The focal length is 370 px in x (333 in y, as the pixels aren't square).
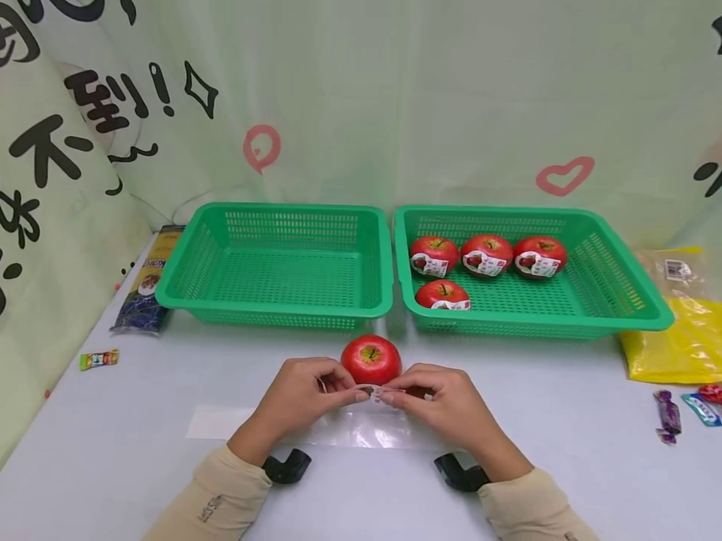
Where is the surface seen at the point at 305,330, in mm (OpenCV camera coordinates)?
(-91, 110, 597)

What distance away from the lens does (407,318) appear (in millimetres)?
636

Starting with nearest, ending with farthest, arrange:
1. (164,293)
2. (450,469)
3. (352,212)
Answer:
(450,469)
(164,293)
(352,212)

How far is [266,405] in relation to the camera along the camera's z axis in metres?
0.42

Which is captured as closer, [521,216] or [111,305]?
[111,305]

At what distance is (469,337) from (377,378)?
0.20 m

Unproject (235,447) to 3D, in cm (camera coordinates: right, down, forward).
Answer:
(-13.8, 21.8, 39.1)

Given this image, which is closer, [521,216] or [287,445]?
[287,445]

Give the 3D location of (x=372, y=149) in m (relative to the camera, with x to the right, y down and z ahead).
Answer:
(0.017, -0.216, 0.596)

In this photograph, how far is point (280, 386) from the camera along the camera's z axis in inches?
16.81

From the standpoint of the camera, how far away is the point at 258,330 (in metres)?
0.59

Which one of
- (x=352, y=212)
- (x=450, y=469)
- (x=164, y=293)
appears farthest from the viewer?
(x=352, y=212)

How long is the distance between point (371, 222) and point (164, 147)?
392 mm

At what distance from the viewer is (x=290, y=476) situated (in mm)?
419

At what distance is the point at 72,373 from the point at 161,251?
10.82 inches

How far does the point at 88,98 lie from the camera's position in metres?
0.52

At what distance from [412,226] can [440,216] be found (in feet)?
0.17

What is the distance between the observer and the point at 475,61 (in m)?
0.53

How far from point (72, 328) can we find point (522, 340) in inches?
27.98

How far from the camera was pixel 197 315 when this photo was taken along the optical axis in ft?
1.80

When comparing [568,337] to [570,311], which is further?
[570,311]

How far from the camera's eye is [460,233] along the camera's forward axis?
710 millimetres

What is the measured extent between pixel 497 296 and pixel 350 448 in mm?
381
